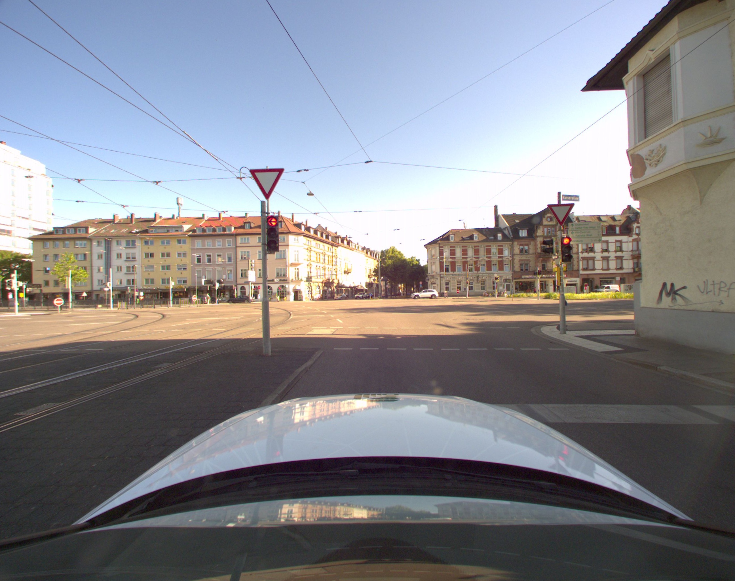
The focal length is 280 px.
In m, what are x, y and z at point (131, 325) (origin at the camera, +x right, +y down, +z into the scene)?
(-11.59, 1.75, 13.23)

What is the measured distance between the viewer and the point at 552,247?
354 inches

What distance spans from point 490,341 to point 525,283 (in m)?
57.0

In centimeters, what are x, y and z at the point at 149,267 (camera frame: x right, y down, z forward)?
(-4743, -447, 5852)

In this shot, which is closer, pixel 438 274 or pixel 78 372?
pixel 78 372

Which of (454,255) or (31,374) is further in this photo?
(454,255)

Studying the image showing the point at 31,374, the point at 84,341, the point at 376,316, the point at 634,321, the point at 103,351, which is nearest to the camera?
the point at 31,374

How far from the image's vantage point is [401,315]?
15.8 m

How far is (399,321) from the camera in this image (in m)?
12.9

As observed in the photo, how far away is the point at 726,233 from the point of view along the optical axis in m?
5.70

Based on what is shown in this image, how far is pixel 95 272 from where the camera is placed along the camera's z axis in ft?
193

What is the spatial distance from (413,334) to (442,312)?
28.4ft

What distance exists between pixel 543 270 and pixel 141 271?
83920 millimetres

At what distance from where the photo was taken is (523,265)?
190ft

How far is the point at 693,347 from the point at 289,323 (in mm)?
12631

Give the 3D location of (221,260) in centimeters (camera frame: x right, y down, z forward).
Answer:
(-3203, -600, 5824)

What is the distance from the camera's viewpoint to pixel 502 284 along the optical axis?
57293 millimetres

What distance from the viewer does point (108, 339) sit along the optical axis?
362 inches

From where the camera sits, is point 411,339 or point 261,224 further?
point 411,339

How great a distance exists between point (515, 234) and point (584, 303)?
128 ft

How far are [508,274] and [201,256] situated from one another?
64694 millimetres

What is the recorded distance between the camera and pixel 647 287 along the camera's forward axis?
7377 mm

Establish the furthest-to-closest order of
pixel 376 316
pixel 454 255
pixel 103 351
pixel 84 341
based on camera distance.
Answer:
1. pixel 454 255
2. pixel 376 316
3. pixel 84 341
4. pixel 103 351
